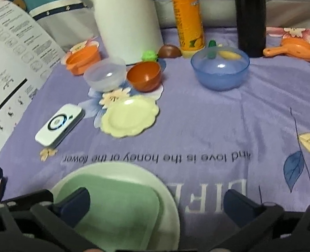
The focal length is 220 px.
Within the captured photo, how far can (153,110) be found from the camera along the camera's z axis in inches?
13.86

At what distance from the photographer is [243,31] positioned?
39.2 cm

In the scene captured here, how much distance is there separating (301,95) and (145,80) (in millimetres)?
291

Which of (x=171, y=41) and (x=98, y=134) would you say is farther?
(x=171, y=41)

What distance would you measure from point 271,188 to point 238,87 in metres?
0.196

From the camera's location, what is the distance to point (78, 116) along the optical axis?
1.250ft

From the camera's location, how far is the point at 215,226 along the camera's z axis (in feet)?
0.675

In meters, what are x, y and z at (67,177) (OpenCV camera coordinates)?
(-0.120, 0.069, 0.271)

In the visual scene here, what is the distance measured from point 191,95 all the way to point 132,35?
7.97 inches

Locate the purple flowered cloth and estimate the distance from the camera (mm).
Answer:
(249, 122), 295 mm

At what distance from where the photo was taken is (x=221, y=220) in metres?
0.208

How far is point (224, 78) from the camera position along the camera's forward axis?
32.0cm

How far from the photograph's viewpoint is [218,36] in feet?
1.637

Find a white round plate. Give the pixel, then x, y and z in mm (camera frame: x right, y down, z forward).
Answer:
(171,209), at (17, 87, 213)

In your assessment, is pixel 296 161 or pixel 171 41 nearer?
pixel 296 161

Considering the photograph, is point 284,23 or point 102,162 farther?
point 284,23

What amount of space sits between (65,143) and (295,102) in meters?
0.400

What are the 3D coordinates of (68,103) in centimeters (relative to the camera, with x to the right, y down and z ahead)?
(-18.6, -4.9, 43.9)

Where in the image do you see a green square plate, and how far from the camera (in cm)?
[119,217], 22.6 cm

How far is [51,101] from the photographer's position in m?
0.465
